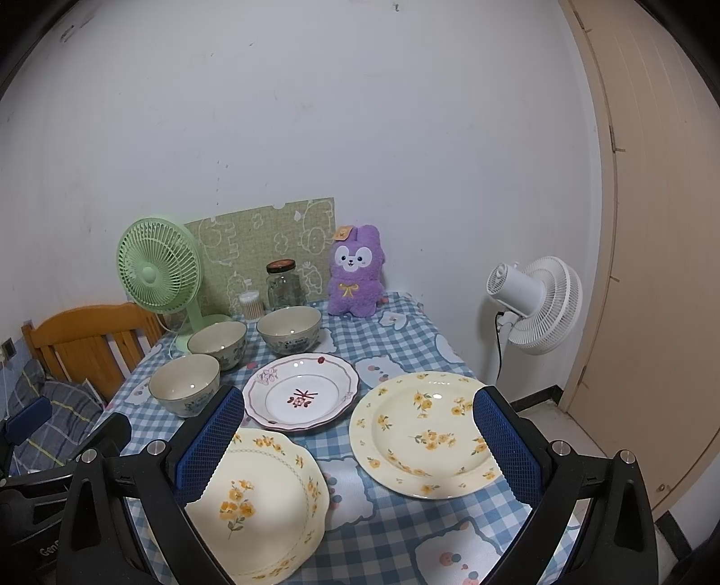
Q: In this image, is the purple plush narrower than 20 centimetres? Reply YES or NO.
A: YES
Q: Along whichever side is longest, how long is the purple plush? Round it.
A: My estimate is 22 centimetres.
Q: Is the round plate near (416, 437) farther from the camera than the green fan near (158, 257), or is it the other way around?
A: Probably the green fan.
